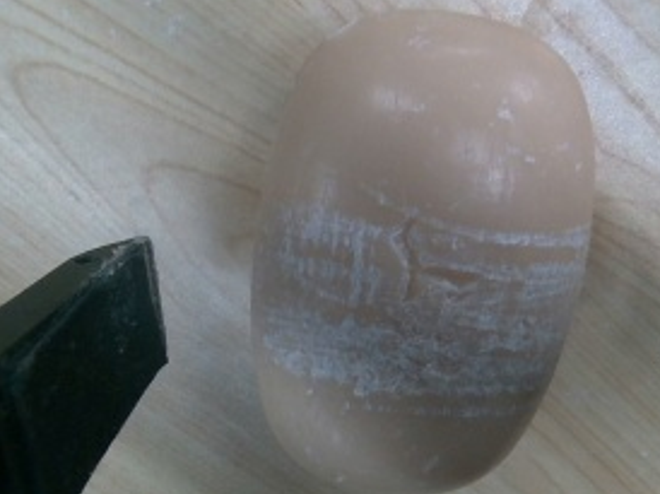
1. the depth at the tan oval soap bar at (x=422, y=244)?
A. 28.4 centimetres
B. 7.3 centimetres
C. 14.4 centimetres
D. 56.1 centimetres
B
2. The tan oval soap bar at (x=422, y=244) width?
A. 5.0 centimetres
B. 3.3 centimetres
A
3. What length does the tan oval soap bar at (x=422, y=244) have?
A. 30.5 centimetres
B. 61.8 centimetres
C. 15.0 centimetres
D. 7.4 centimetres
D
